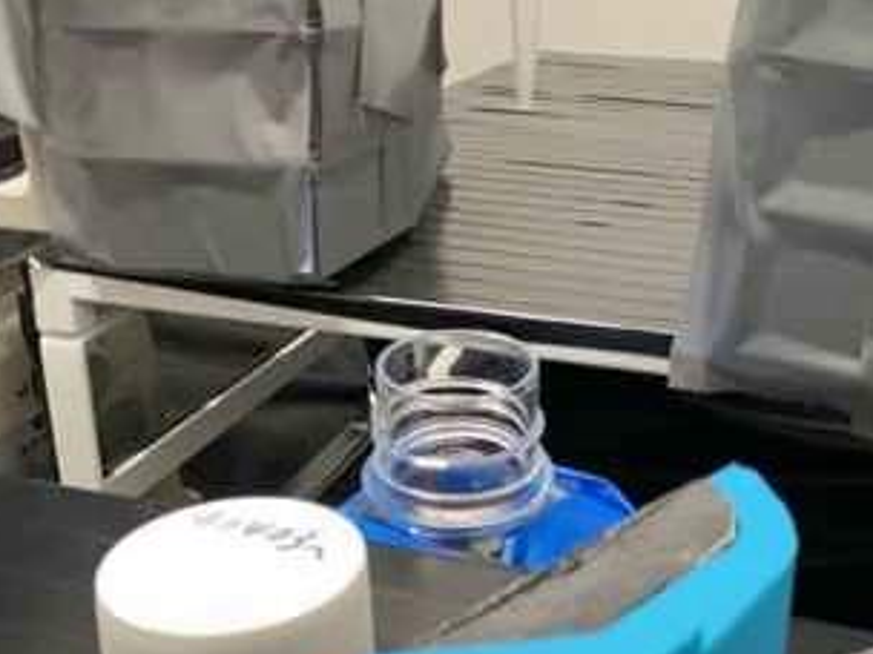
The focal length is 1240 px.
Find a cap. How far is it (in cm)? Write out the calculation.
Pixel: (231, 606)
Edge pixels: (97, 642), (374, 611)
Size in pixels = √((374 − 97)² + (642 − 611)²) = 279 px
Physical size ≈ 3.8 cm
Depth = focal length × physical size / size in pixels = 1240 × 3.8 / 279 = 16.9 cm
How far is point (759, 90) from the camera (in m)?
0.283
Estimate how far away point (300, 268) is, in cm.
36.1
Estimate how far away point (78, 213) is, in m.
0.374
